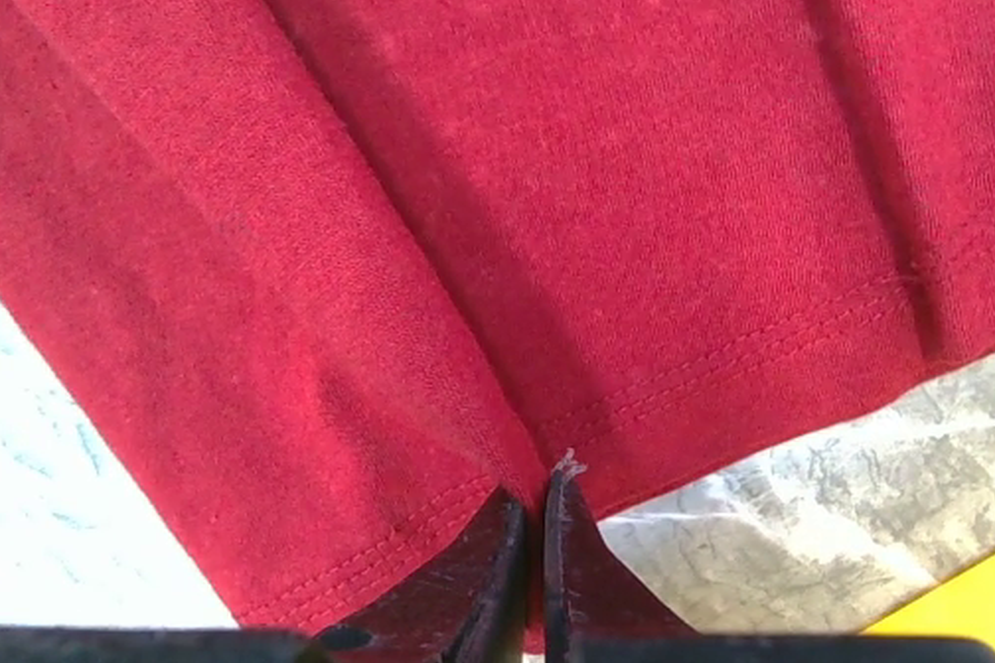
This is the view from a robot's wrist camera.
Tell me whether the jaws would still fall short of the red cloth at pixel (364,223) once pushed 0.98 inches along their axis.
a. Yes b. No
a.
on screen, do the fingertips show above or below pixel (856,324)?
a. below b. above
a.
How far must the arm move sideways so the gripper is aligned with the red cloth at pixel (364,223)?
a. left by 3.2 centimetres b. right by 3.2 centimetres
a.
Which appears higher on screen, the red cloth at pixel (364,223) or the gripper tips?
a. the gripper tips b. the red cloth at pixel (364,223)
b.
